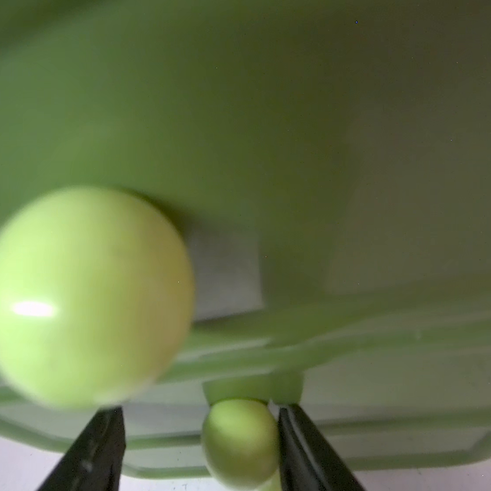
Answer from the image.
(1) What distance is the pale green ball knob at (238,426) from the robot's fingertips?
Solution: That's about 1.7 centimetres.
